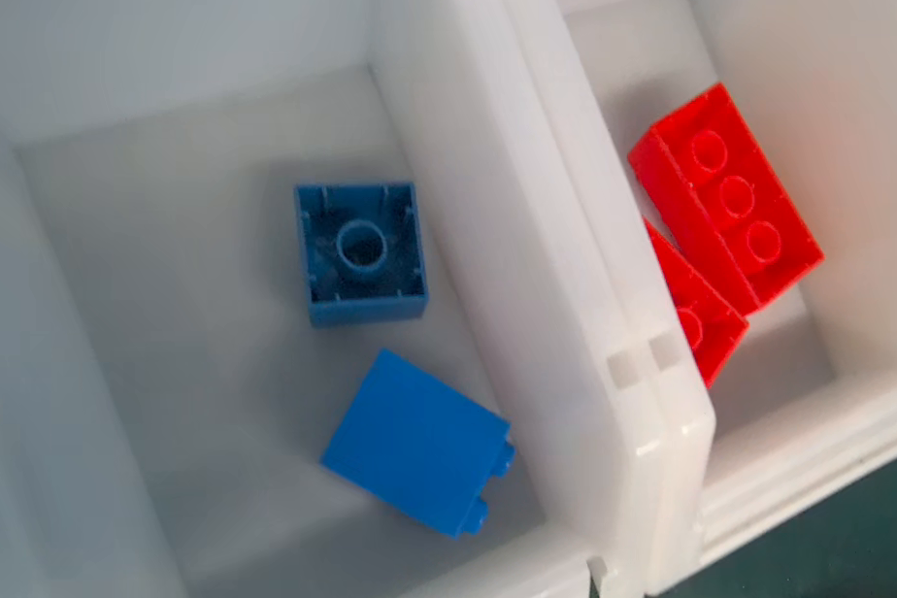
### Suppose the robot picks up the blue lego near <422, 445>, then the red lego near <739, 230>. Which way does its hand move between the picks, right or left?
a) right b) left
a) right

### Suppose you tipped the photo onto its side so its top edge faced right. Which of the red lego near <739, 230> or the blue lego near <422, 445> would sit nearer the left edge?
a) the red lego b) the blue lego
b) the blue lego

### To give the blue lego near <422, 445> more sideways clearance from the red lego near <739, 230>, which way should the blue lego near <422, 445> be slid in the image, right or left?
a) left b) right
a) left

